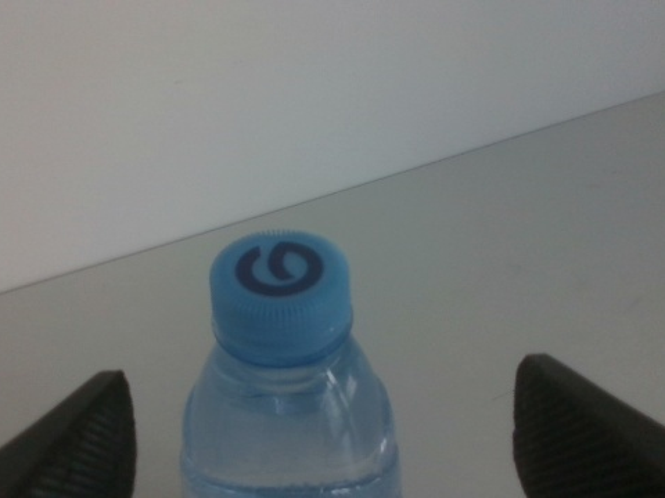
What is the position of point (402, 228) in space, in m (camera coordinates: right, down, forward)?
(0.052, -0.015, 0.470)

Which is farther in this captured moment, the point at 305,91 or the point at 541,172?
the point at 541,172

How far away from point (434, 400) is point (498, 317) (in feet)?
0.27

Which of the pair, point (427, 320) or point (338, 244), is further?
point (338, 244)

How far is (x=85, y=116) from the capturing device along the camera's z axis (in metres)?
0.36

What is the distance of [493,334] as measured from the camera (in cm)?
37.2

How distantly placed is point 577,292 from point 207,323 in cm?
23.2

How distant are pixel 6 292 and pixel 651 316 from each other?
399 mm

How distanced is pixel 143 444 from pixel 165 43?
0.732ft

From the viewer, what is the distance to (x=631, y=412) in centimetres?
9.5

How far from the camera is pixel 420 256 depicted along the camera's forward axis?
0.44 m

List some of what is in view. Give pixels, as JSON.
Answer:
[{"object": "cap", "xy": [279, 288]}]

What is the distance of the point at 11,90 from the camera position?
0.33 m

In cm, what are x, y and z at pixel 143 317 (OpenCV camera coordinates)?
(-11.5, 4.2, 37.8)

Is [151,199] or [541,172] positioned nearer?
[151,199]

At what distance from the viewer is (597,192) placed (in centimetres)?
51.4

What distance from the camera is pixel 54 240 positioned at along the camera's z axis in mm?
390

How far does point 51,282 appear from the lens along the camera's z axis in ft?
1.32
